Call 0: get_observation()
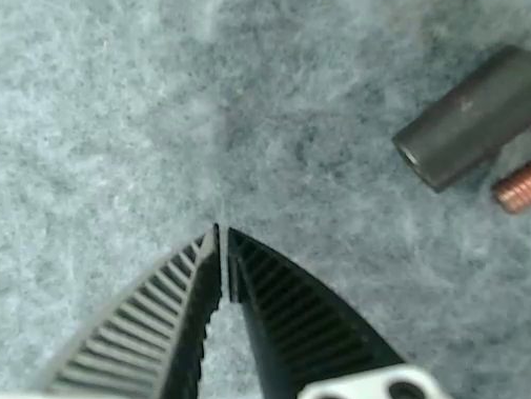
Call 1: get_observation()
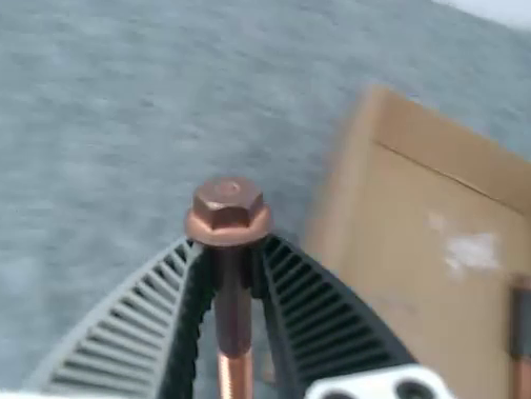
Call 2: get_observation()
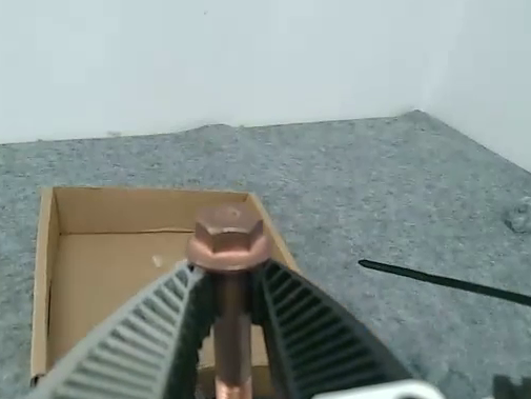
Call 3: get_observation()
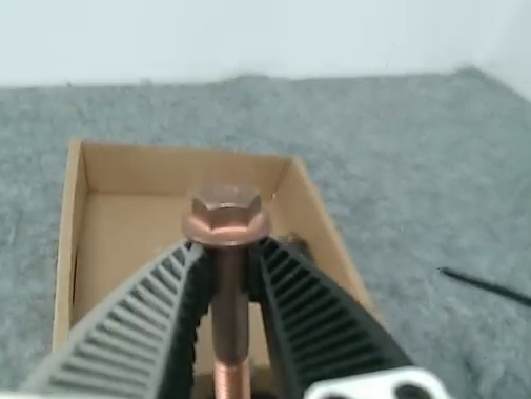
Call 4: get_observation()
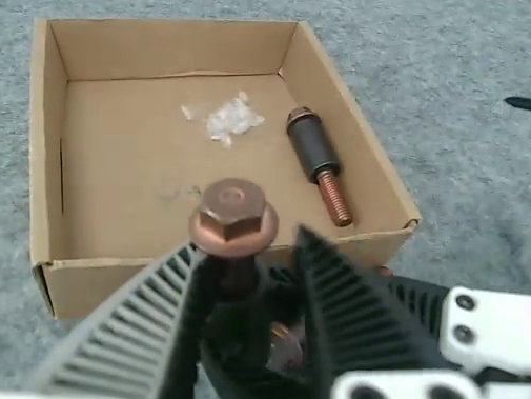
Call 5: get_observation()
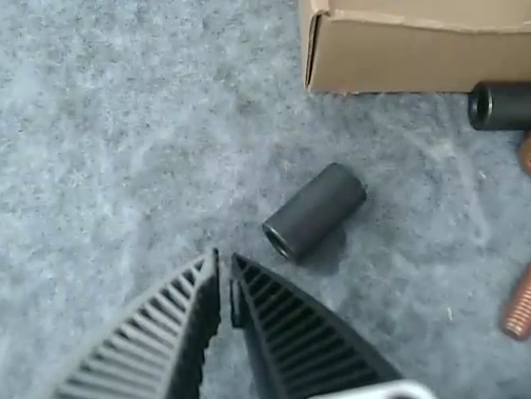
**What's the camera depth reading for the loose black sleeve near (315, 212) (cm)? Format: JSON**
{"result_cm": 15.3}

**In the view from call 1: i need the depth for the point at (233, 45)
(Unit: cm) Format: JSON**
{"result_cm": 28.6}

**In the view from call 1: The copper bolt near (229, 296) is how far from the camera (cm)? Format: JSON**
{"result_cm": 11.5}

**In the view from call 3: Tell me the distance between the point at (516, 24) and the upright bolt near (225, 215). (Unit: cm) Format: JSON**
{"result_cm": 70.0}

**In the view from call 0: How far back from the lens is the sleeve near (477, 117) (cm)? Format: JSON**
{"result_cm": 10.5}

